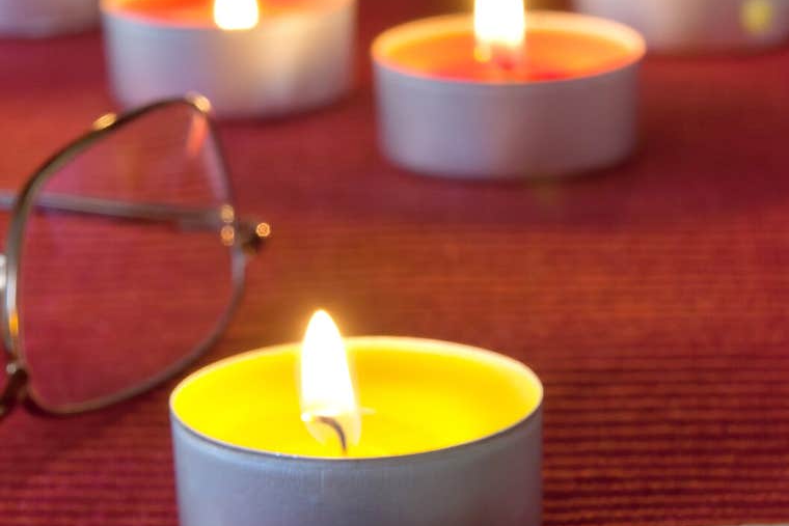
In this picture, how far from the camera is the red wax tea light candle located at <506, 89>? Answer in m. 0.406 m, roughly.
